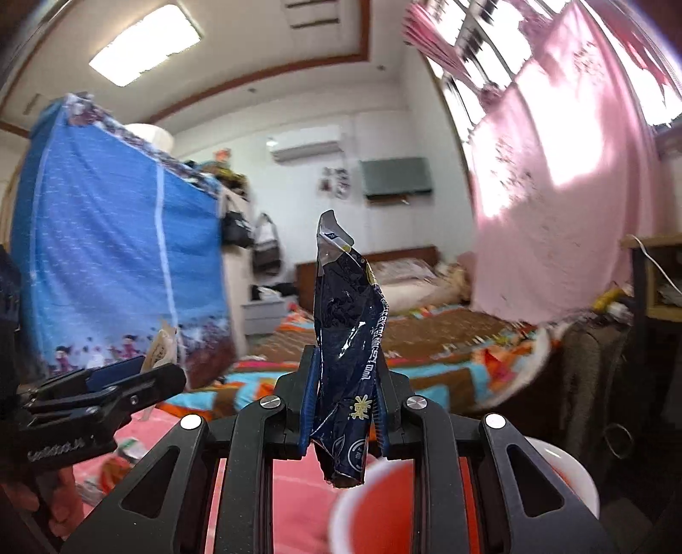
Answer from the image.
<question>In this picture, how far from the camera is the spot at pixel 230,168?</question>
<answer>8.9 feet or so.</answer>
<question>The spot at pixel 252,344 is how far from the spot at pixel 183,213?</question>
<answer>Just about 4.1 feet.</answer>
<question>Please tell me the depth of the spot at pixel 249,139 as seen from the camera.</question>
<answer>The depth is 8.8 feet.</answer>
